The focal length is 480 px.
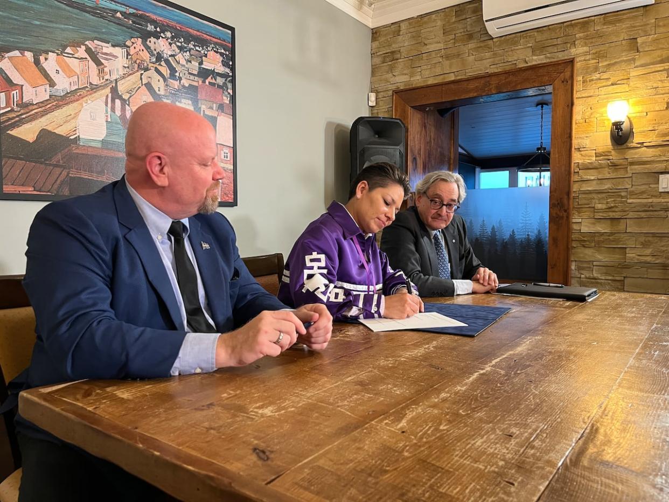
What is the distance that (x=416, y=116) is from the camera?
4.11m

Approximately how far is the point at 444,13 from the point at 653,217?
2.17m

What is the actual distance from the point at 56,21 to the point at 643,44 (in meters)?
3.36

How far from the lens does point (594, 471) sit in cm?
55

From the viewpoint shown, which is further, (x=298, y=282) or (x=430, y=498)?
(x=298, y=282)

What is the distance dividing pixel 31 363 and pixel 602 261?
10.9 ft

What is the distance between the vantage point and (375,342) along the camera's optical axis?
1159 millimetres

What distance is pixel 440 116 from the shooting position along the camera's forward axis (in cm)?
448

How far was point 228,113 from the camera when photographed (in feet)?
9.82

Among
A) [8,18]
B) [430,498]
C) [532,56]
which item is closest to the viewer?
[430,498]

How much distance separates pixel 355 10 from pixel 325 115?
38.8 inches

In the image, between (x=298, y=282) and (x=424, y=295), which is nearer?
(x=298, y=282)

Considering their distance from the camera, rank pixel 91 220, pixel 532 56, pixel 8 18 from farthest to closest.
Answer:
pixel 532 56
pixel 8 18
pixel 91 220

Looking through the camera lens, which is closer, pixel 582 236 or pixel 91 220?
pixel 91 220

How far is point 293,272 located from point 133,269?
1.94 feet

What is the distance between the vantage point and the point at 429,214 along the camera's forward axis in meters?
2.35

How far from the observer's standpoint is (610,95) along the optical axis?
3148 mm

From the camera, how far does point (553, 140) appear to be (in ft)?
11.1

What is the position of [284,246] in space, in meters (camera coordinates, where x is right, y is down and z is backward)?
(-0.36, -0.03, -3.46)

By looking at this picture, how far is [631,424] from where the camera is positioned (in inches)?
27.0

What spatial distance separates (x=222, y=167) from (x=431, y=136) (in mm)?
2198

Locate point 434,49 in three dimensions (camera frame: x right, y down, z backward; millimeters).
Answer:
(812, -1630, -3840)

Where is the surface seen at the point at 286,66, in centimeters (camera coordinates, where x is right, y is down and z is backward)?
(-34, -132, -339)
